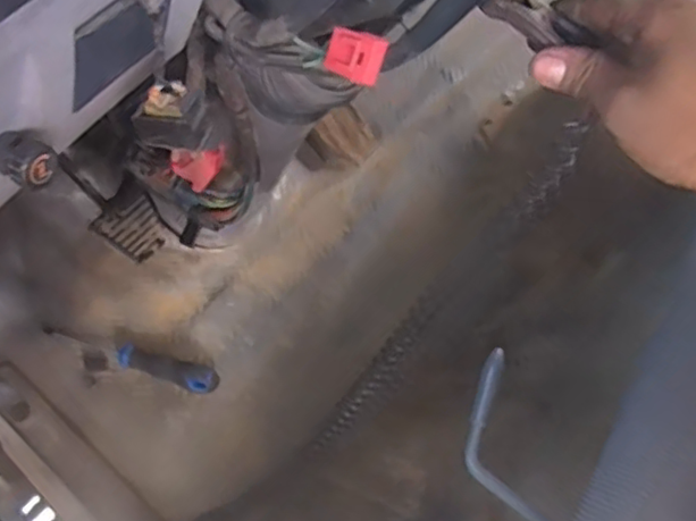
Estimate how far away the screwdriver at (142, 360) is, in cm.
75.5
